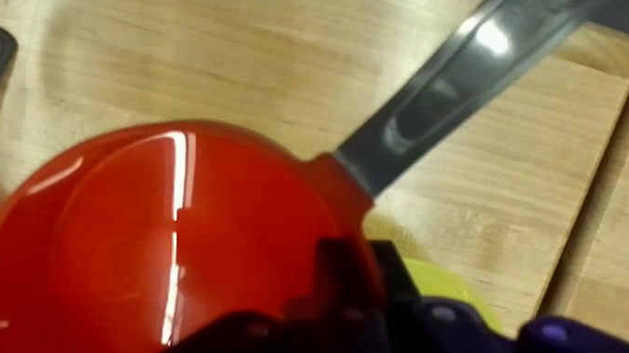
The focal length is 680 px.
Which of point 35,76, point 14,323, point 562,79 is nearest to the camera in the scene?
point 14,323

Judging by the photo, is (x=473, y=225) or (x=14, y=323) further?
(x=473, y=225)

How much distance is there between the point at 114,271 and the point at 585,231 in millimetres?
258

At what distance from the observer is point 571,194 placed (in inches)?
13.50

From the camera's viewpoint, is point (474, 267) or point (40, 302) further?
point (474, 267)

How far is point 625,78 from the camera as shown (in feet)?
1.103

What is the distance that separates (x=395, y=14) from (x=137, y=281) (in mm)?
189

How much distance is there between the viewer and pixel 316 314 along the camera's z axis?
13.9 centimetres

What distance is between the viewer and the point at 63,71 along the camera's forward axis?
0.291m

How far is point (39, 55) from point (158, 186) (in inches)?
5.97

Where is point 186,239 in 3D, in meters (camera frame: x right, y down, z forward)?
(-0.034, 0.016, 0.175)

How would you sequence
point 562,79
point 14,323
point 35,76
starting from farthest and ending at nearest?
point 562,79 > point 35,76 > point 14,323

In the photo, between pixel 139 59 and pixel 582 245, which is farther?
pixel 582 245

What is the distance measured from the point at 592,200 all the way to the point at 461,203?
2.72 inches

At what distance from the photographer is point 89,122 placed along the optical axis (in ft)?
0.974

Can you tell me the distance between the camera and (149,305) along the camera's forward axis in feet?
0.574

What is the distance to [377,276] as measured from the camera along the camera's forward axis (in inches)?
5.86

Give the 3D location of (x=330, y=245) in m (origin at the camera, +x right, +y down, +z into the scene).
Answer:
(0.004, 0.017, 0.162)

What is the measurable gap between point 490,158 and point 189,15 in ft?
0.508

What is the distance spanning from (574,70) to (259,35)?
147 millimetres

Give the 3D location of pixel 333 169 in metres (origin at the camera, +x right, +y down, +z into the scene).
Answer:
(0.004, -0.002, 0.165)

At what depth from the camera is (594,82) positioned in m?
0.334

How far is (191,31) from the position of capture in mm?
297
